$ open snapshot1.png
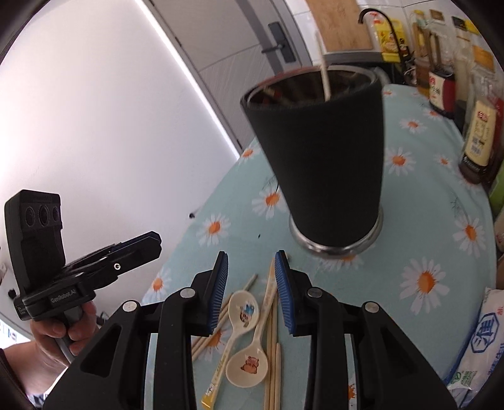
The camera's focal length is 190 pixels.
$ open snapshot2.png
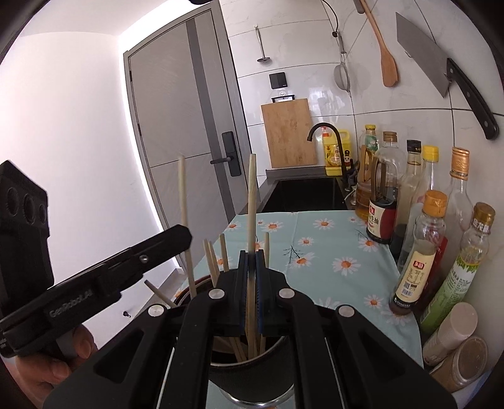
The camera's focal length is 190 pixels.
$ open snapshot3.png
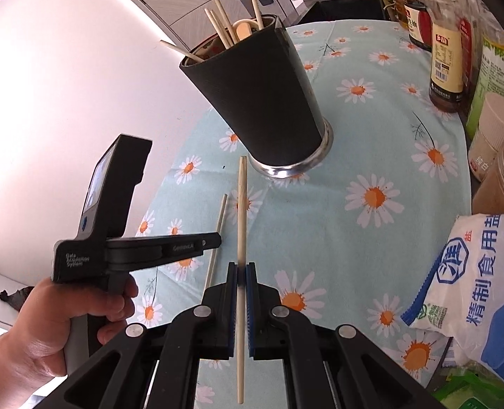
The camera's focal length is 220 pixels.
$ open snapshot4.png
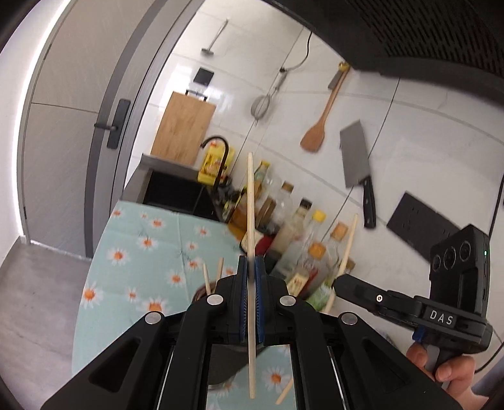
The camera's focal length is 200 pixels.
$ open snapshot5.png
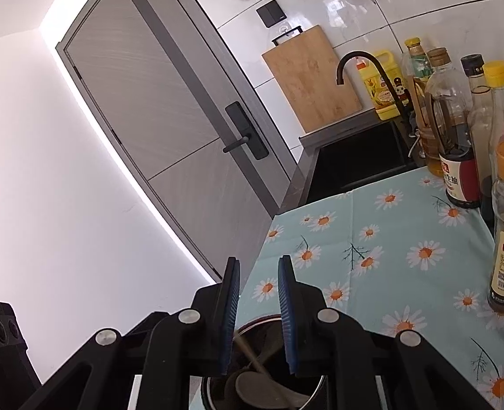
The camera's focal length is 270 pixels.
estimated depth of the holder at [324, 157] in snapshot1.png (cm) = 10.7
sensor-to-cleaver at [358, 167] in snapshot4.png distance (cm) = 43.8
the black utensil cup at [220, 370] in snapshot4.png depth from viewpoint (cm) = 17.4
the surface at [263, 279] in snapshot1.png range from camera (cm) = 20.9
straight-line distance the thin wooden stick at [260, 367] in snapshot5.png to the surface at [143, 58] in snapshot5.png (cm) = 133.8
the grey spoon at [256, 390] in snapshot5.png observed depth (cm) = 18.6
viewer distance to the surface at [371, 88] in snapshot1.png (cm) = 7.6
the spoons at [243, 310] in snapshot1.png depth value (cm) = 19.0
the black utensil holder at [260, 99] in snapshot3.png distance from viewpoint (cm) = 17.2
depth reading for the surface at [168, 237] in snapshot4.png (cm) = 51.8
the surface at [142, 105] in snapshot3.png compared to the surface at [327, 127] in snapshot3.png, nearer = surface at [327, 127] in snapshot3.png
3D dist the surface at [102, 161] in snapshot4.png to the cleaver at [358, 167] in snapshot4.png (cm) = 119.5
